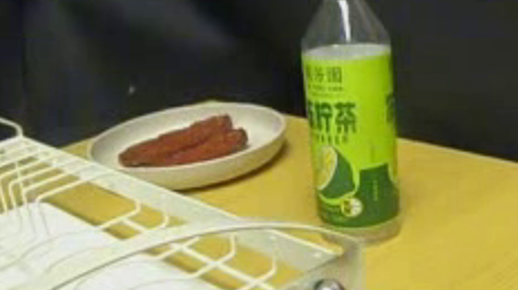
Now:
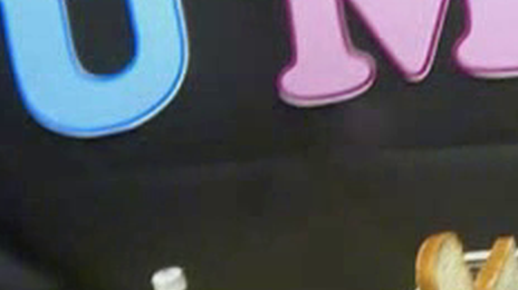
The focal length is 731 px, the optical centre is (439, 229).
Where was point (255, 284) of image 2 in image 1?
[465, 61]
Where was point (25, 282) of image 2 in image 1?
[206, 36]
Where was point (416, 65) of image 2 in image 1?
out of view
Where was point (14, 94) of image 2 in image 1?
out of view
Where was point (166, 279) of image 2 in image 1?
out of view
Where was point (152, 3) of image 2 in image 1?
out of view
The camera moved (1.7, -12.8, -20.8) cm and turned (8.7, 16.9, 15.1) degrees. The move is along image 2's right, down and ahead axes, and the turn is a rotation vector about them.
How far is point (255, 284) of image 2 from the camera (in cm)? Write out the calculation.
Match in image 1: (465, 61)
Lens distortion: too large to triangulate
Estimated depth ~ 91.3 cm
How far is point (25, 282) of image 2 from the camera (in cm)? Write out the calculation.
Match in image 1: (206, 36)
Lens distortion: too large to triangulate
Estimated depth ~ 101.4 cm
